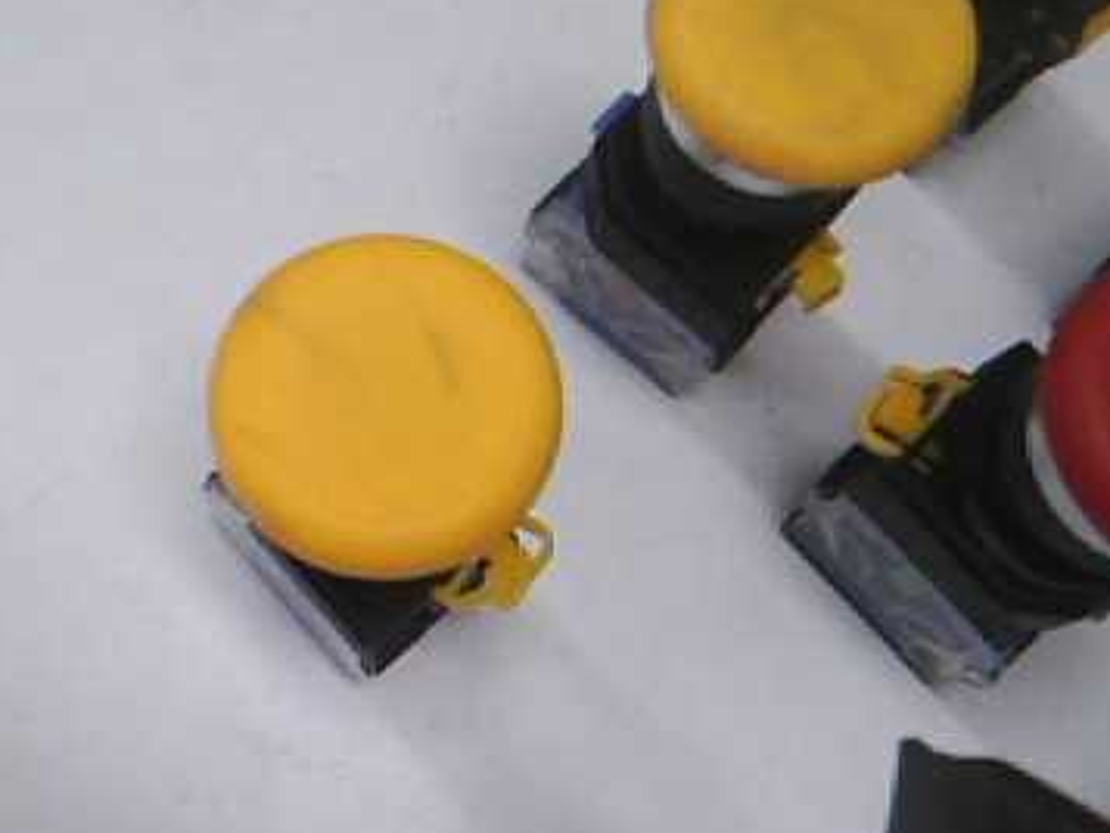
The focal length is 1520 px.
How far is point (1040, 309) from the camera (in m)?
0.248
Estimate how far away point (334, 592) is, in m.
0.194
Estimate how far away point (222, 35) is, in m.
0.249
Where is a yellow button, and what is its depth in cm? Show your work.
Pixel: (390, 396)
Endpoints: (212, 408), (561, 408)
Size in the image = 561 - 212 = 349 px
True size ≈ 3.7 cm
Depth = focal length * true size / size in the image = 1520 * 3.7 / 349 = 16.1 cm
